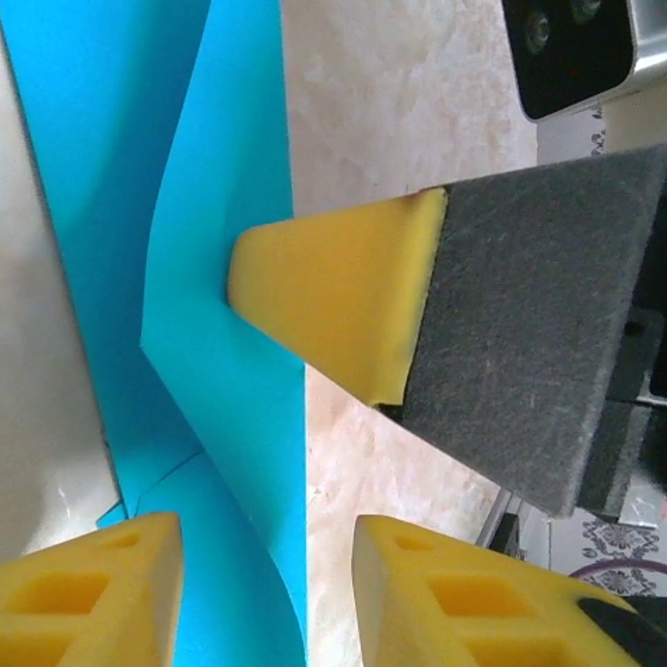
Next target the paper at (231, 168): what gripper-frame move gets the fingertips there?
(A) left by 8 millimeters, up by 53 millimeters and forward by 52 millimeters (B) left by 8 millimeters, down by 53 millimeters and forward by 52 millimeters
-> A
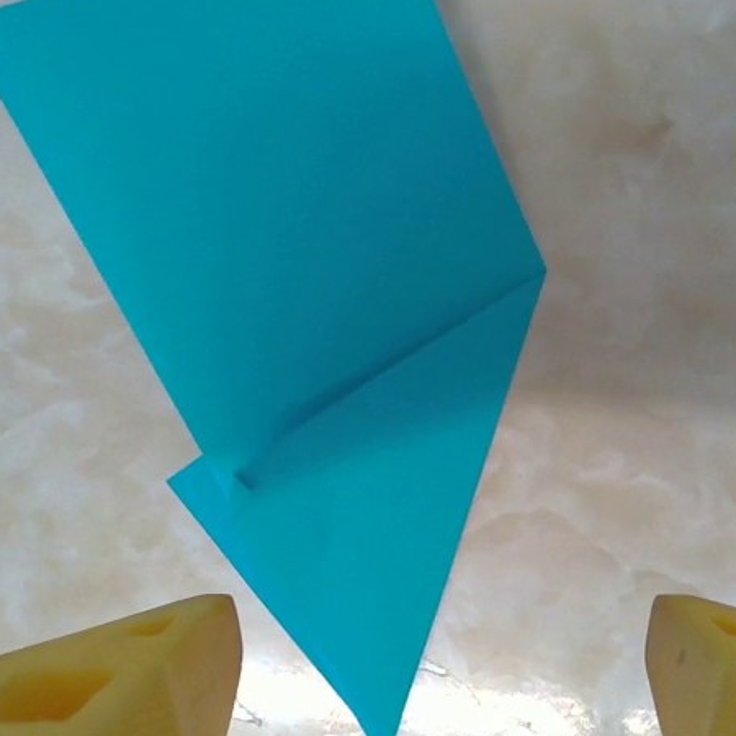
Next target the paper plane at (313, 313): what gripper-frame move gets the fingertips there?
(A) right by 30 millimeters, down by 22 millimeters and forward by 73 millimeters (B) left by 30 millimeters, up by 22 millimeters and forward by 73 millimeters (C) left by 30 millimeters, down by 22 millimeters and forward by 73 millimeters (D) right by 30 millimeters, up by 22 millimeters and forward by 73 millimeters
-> B
